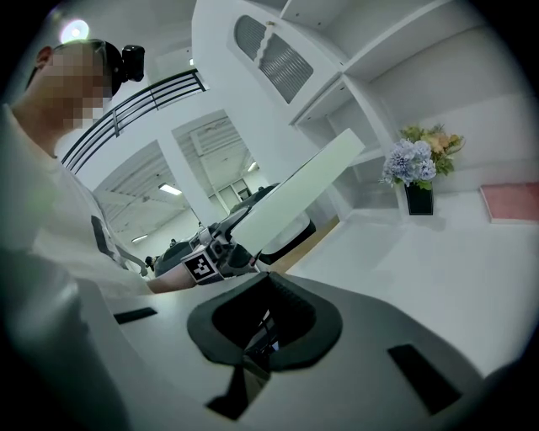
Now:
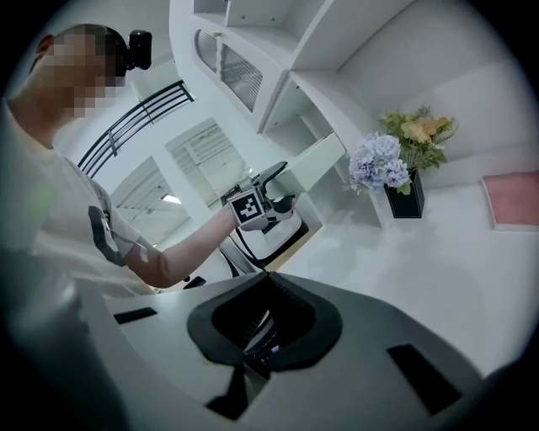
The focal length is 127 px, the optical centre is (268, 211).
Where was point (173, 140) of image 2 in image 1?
[180, 127]
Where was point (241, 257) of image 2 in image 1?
hidden
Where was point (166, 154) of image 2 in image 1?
[172, 140]
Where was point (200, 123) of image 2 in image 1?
[210, 113]
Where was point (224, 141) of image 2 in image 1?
[231, 134]
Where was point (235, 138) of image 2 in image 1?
[246, 132]
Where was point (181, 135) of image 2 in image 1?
[189, 122]
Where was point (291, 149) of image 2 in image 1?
[319, 144]
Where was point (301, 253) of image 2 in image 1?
[322, 245]
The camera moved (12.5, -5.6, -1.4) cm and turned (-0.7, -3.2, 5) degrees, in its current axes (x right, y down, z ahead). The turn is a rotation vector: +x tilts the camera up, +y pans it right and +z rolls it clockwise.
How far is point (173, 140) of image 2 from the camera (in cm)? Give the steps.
In image 1: (180, 127)
Lens distortion: too large to triangulate
Depth by eye ≈ 136.5 cm
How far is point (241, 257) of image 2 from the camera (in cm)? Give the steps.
In image 1: hidden, so can't triangulate
Depth by eye ≈ 149.2 cm
